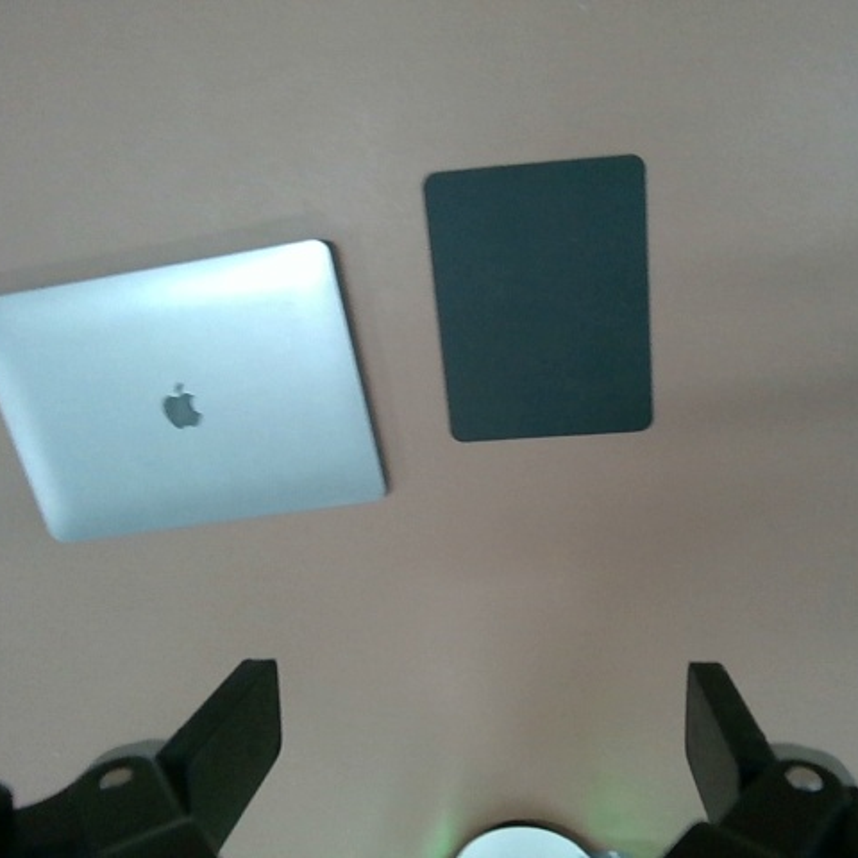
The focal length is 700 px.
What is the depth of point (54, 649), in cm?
64.9
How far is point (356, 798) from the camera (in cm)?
68.7
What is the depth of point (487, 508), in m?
0.587
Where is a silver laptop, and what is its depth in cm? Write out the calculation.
Pixel: (185, 394)
Endpoints: (151, 270), (197, 522)
Apparent span = sqrt((197 - 151)^2 + (522 - 270)^2) = 256 px
True span: about 21.0 cm
Distance = focal length * true span / apparent span = 700 * 21.0 / 256 = 57.4 cm
